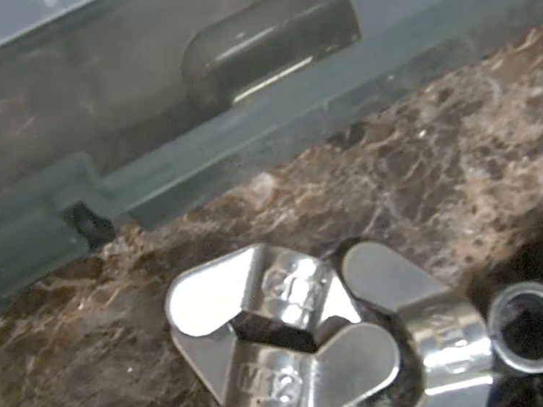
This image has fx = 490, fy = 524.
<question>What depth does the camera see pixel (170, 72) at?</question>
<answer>approx. 13.7 cm</answer>
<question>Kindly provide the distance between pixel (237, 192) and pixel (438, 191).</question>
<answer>approx. 5.5 cm</answer>
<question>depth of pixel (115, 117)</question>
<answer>approx. 13.4 cm</answer>
